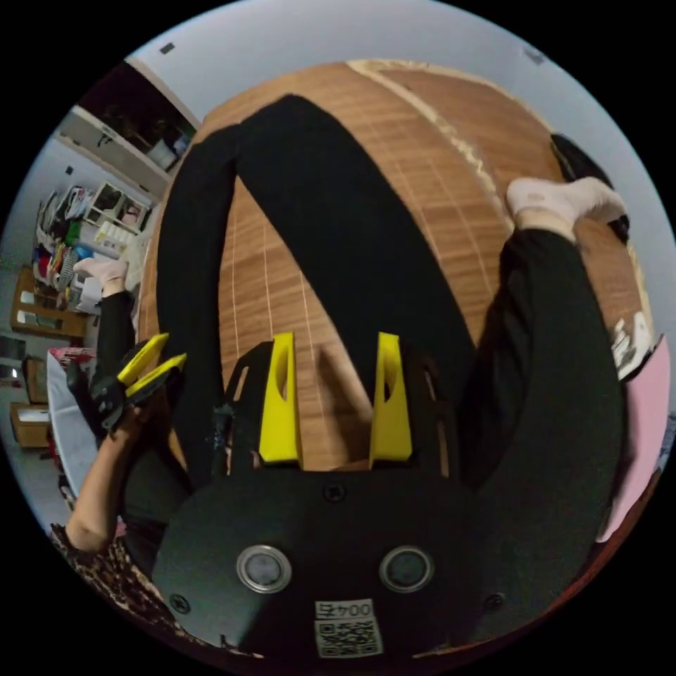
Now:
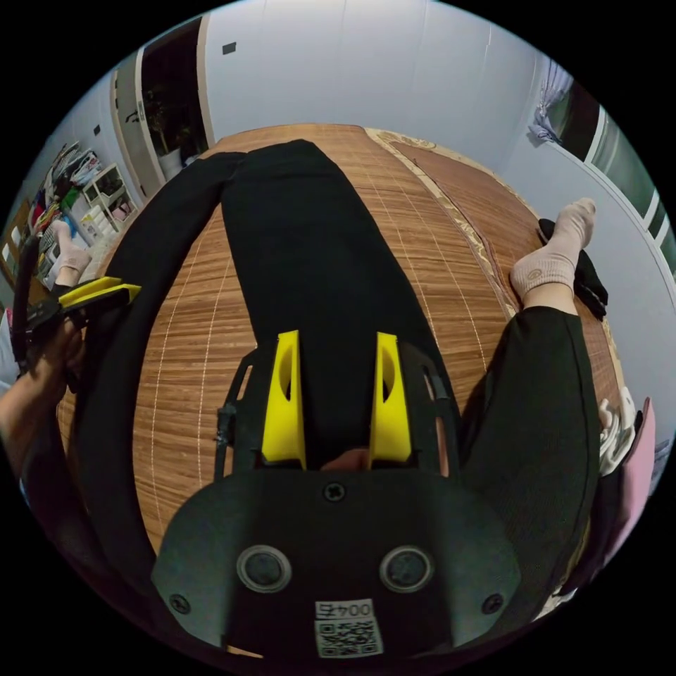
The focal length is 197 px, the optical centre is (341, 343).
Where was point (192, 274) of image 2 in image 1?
[237, 238]
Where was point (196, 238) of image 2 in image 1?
[230, 210]
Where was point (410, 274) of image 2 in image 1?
[410, 200]
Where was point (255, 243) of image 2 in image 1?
[281, 202]
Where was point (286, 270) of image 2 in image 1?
[311, 216]
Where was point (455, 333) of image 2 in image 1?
[453, 241]
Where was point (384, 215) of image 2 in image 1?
[381, 150]
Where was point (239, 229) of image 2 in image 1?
[263, 193]
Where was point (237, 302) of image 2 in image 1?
[281, 249]
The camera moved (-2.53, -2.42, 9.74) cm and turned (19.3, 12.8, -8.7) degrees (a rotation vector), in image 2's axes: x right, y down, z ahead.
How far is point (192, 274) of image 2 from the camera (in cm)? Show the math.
Same point in image 1: (237, 238)
Lens distortion: too large to triangulate
Depth by eye ≈ 26.0 cm
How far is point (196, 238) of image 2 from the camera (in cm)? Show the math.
Same point in image 1: (230, 210)
Lens distortion: too large to triangulate
Depth by eye ≈ 29.5 cm
